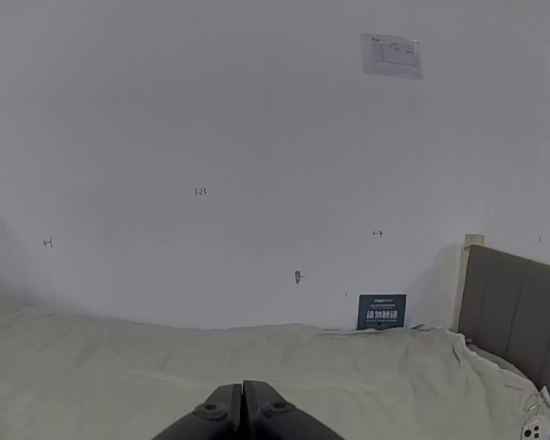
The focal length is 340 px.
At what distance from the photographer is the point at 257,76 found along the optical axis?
1117mm

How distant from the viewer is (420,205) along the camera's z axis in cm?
114.5

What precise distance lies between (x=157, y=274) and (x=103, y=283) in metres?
0.23

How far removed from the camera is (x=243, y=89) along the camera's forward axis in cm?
112.0

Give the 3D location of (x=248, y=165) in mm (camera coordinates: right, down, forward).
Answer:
(-88, -182, 1137)

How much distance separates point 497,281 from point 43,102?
1712mm

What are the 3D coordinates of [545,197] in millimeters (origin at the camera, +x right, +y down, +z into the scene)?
(1119, -108, 1135)

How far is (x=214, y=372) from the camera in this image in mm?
779

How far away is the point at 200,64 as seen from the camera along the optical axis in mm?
1112

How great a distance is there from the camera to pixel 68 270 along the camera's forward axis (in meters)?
1.16

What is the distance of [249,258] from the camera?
1.15m

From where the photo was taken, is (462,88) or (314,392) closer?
(314,392)

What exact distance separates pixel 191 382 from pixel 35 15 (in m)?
1.59

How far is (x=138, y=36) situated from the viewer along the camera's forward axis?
1100 mm

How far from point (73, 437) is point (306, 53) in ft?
4.16

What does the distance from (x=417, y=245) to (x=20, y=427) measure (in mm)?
1251

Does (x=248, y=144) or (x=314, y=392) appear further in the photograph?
(x=248, y=144)

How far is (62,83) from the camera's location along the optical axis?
1.11 meters

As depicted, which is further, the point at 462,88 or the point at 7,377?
the point at 462,88

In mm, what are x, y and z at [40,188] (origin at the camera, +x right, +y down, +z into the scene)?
(-921, -138, 1140)

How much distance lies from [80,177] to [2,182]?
1.404ft
